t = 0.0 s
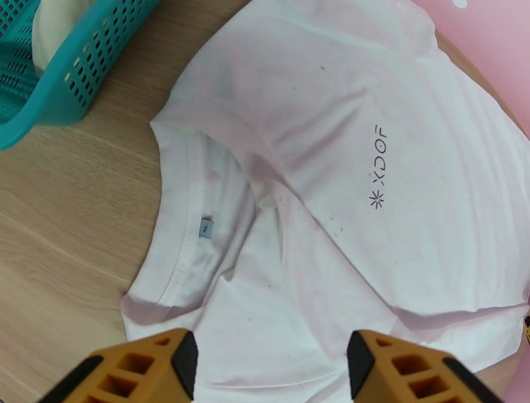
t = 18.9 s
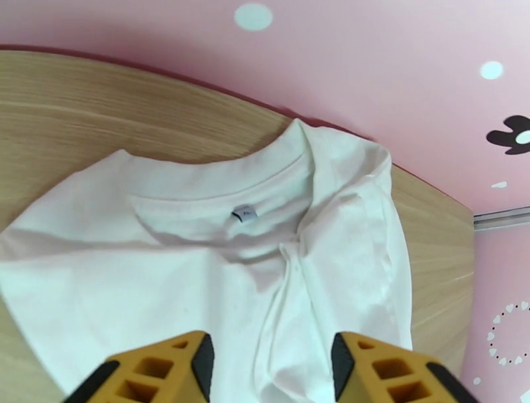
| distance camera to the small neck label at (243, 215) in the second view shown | 190 millimetres |
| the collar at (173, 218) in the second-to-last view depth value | 196 millimetres |
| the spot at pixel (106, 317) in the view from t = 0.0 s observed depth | 180 millimetres |
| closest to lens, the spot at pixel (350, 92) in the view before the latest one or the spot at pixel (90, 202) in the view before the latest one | the spot at pixel (90, 202) in the view before the latest one |
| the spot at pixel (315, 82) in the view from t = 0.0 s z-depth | 226 millimetres |
